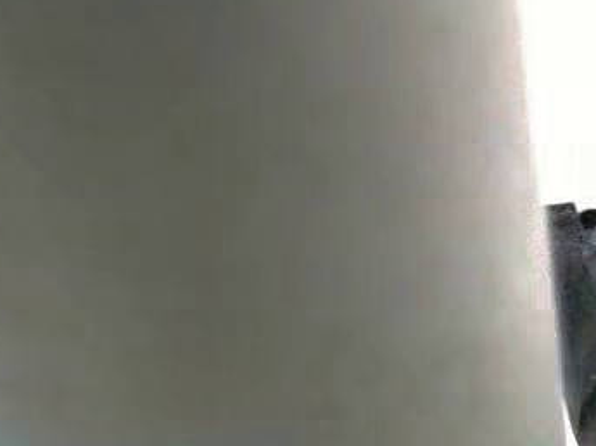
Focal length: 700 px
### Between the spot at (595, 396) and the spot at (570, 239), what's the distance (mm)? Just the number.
17

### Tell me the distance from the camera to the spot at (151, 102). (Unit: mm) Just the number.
47

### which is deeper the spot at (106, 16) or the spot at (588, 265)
spot at (588, 265)

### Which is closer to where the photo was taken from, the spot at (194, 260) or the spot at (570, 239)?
spot at (194, 260)

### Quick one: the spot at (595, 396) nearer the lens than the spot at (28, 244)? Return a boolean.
False

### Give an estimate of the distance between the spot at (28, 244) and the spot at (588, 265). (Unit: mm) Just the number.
57

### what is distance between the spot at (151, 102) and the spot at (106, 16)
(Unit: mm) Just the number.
6

